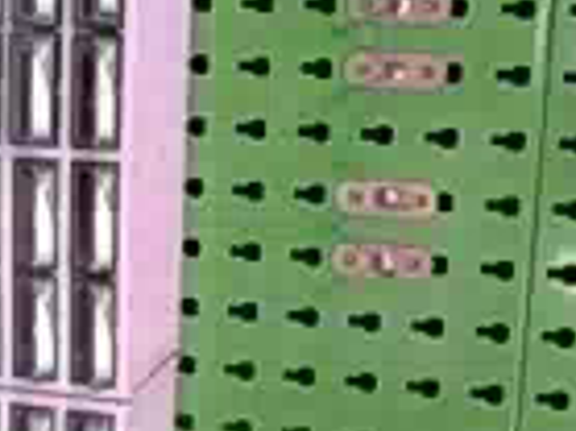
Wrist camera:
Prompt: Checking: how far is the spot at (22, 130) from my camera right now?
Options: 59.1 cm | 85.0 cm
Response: 59.1 cm

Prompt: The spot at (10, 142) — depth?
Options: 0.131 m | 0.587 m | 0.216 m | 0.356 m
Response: 0.587 m

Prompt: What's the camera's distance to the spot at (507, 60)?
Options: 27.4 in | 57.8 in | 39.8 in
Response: 27.4 in

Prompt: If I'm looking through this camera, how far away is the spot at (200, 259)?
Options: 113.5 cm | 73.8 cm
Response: 73.8 cm

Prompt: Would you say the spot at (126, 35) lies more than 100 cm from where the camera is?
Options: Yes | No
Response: No

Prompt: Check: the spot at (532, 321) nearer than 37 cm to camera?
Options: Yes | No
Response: No

